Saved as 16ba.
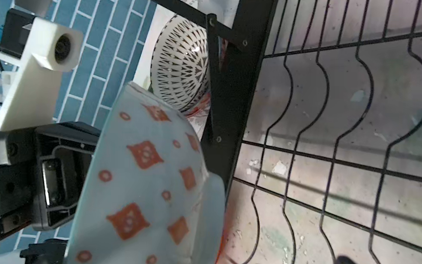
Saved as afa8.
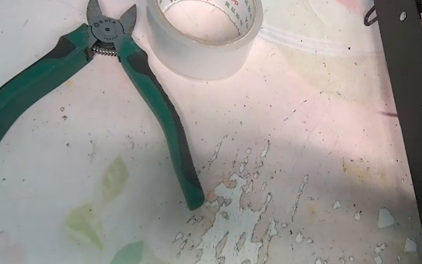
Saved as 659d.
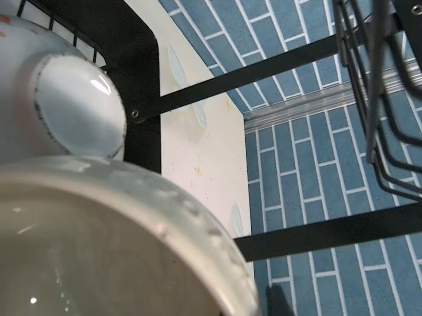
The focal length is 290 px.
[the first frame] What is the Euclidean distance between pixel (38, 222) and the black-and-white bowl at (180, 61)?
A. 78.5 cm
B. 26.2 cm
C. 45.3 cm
B.
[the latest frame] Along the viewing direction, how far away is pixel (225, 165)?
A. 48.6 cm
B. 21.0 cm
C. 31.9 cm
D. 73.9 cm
A.
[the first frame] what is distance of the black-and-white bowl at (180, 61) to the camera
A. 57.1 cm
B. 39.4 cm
B.
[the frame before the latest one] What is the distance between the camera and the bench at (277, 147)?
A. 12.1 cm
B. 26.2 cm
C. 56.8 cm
B.
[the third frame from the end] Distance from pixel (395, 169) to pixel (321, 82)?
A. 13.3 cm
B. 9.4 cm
B.
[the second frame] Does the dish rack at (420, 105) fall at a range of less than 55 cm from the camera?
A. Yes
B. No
A.
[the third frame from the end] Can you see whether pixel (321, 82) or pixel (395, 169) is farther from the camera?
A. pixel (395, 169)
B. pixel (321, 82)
B.
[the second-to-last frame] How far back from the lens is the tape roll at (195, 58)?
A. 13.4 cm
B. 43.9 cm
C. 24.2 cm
C.
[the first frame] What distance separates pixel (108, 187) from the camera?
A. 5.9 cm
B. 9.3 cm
B.
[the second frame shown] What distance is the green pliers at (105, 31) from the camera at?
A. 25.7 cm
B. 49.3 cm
A.
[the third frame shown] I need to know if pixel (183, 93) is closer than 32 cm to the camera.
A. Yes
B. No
A.
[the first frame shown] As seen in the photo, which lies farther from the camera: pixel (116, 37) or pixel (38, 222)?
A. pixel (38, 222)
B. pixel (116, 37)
B.
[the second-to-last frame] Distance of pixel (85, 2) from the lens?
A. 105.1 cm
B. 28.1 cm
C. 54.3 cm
B.
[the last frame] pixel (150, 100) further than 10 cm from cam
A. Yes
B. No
A.
